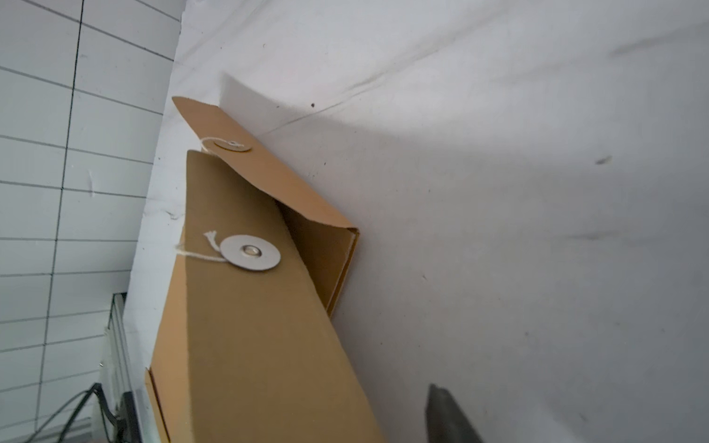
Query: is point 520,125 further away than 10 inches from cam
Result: nope
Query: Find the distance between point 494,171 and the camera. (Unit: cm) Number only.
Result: 11.4
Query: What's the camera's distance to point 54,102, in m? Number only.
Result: 0.449
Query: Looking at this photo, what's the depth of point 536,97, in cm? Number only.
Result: 10.6
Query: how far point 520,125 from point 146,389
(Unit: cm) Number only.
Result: 47.6
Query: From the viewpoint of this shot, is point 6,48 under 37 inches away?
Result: yep
